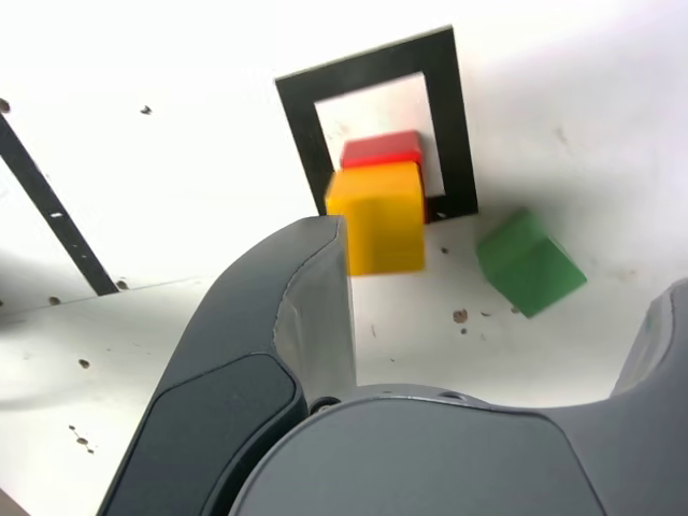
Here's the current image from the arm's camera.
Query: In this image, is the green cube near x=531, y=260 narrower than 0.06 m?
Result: Yes
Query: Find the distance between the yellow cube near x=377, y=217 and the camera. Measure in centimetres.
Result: 17.9
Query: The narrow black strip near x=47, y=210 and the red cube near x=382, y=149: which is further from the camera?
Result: narrow black strip
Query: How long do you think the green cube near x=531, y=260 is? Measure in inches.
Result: 2.2
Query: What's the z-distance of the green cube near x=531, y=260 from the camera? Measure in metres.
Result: 0.228
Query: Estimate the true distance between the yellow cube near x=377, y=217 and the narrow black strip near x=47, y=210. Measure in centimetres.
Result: 24.5
